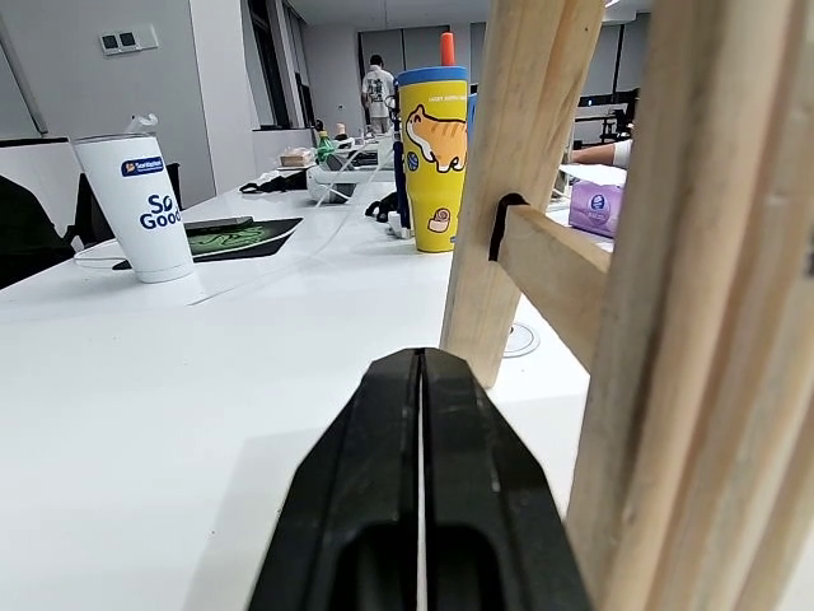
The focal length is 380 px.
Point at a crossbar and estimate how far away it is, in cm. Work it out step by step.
Location: (560, 273)
Opposite edges: (528, 299), (594, 241)
Apparent span = sqrt((594 - 528)^2 + (299 - 241)^2) = 88 px
True span: about 2.6 cm
Distance = focal length * true span / apparent span = 380 * 2.6 / 88 = 11.2 cm
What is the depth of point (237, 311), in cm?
38.8
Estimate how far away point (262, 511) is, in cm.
17.5
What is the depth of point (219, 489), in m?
0.19
